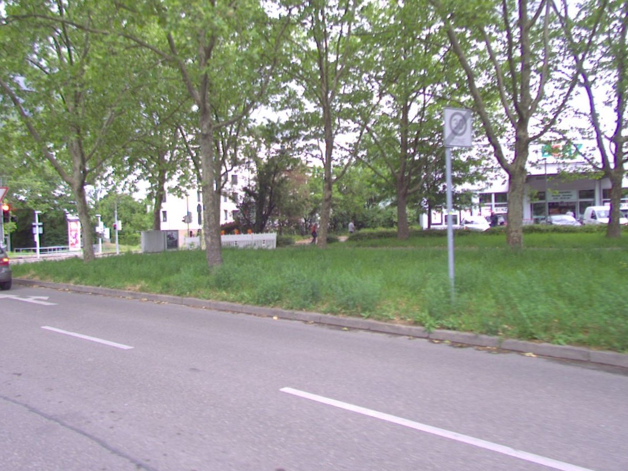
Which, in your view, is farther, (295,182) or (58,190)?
(58,190)

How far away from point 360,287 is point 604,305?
3.40 metres

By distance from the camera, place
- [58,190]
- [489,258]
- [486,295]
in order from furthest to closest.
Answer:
[58,190], [489,258], [486,295]

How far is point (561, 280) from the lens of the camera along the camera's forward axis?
8764mm

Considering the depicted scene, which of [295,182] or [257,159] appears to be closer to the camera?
[257,159]

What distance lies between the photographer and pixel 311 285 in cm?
920

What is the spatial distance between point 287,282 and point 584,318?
5452 mm

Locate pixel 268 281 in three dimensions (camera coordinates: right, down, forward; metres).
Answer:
(-0.85, 0.83, 9.71)

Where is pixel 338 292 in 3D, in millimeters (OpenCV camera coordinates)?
(392, 922, 8700)

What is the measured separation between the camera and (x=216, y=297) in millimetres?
10814

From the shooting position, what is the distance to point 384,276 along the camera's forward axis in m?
10.5

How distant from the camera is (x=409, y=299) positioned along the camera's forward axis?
8.77 meters

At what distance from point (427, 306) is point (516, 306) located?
1332mm

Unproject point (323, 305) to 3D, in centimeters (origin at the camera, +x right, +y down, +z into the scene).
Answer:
(16, 117, 908)

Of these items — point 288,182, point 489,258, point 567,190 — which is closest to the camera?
point 489,258

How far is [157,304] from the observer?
11602 mm

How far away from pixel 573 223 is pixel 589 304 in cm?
2662

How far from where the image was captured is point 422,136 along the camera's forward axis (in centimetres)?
2799

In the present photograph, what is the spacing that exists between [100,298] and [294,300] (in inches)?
251

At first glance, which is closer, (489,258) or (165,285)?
(165,285)

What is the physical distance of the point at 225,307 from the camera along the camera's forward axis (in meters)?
10.3

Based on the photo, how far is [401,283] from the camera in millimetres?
10148

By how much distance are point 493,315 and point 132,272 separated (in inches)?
442
